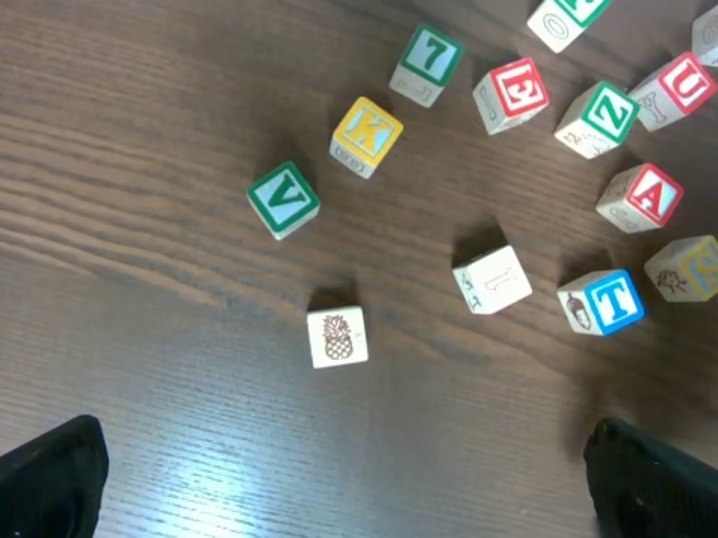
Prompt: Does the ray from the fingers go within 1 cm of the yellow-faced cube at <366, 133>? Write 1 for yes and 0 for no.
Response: 0

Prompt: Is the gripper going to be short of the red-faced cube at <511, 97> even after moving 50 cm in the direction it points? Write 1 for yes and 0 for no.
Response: 0

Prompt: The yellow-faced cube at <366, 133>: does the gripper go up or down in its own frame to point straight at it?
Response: up

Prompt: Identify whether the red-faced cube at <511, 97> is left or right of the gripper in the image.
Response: right

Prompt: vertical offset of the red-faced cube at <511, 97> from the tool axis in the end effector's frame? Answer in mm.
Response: up: 38 mm

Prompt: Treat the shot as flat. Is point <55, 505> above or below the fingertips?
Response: below

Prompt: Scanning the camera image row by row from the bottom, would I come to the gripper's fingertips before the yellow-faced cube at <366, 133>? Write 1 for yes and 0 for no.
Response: 1

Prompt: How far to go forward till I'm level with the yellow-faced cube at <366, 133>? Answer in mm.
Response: 210 mm

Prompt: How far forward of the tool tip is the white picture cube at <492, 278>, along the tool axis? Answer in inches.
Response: 7.0 in

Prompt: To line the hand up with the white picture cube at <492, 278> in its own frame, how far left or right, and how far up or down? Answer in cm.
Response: right: 8.5 cm, down: 5.3 cm

